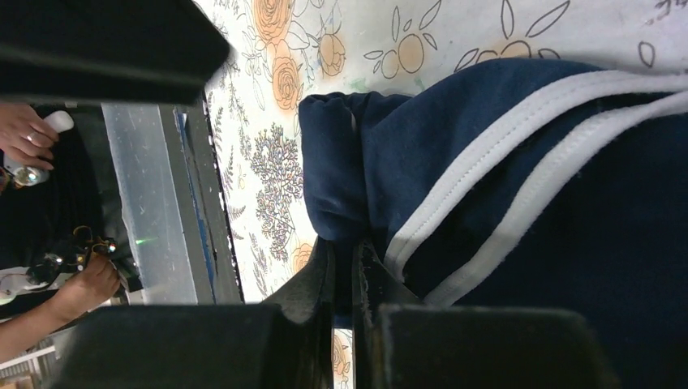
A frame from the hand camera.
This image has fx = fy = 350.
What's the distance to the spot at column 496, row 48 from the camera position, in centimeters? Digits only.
9.8
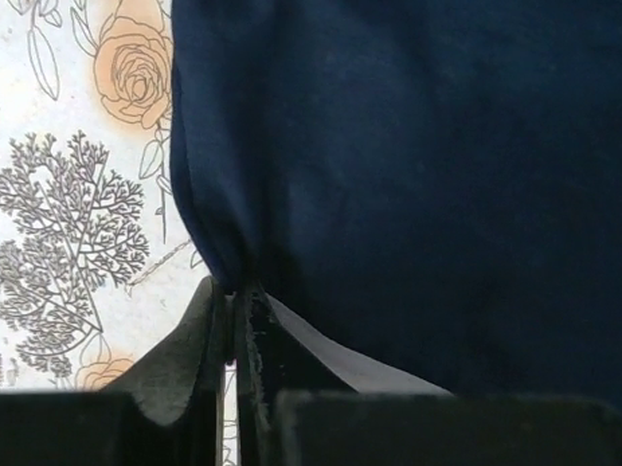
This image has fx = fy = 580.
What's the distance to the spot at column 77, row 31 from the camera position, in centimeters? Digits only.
14.7
